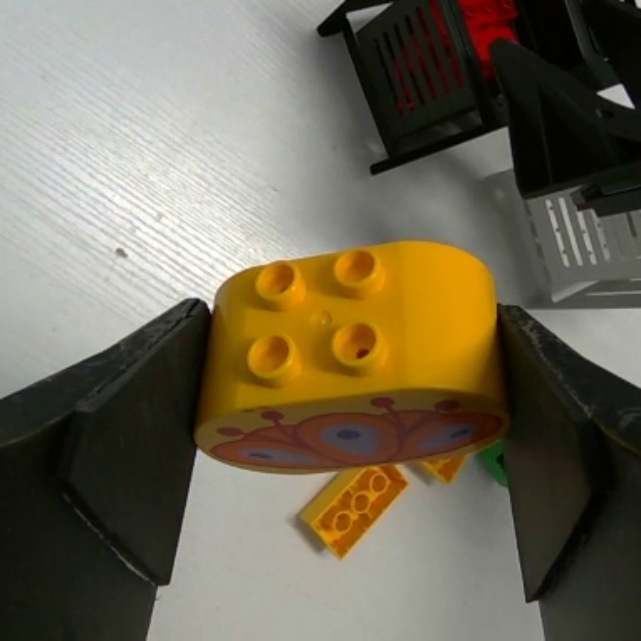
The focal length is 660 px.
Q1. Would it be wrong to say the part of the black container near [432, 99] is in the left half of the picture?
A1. yes

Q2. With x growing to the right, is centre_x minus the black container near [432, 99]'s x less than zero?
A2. yes

